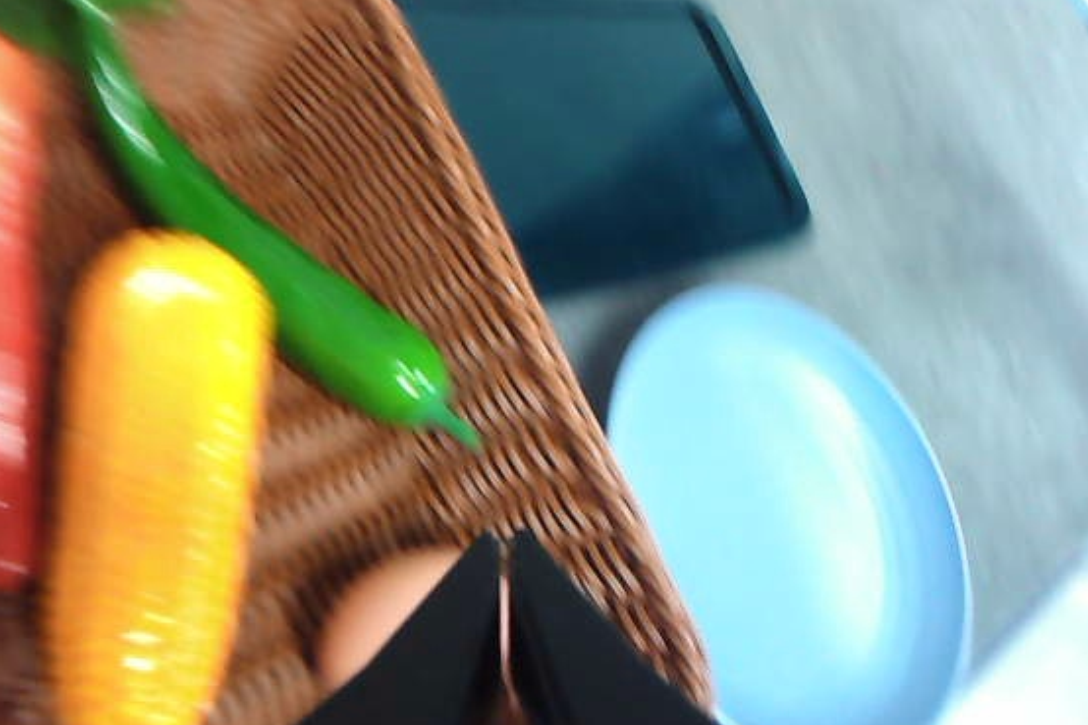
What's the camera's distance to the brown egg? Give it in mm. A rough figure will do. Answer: Approximately 244 millimetres
